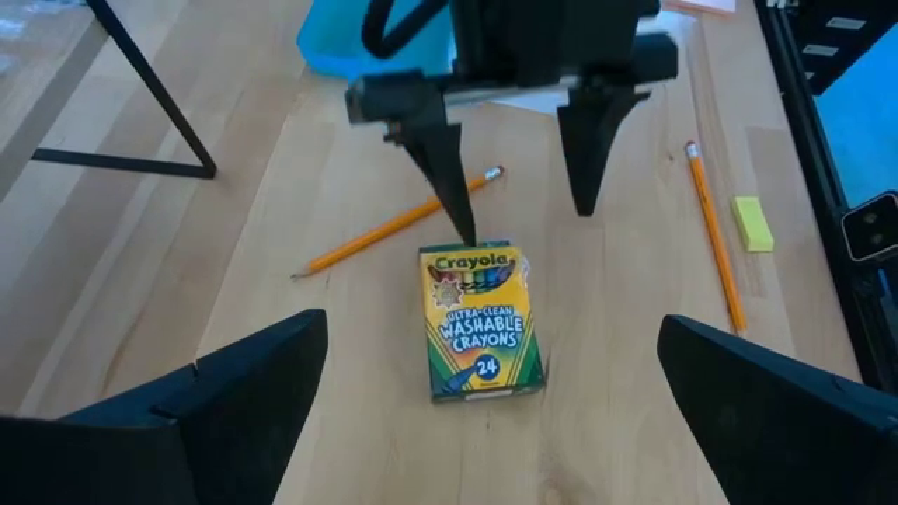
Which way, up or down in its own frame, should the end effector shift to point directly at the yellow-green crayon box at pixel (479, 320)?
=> Down.
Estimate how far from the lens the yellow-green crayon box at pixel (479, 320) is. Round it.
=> 30 cm.
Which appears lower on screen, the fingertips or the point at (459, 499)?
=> The point at (459, 499).
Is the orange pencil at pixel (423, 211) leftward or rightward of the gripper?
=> Left.
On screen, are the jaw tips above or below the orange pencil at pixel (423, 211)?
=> Below.
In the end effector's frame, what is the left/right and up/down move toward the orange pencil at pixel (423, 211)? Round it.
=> Left 3 cm and down 3 cm.
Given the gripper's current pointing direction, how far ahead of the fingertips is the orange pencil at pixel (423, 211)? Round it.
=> 26 cm.
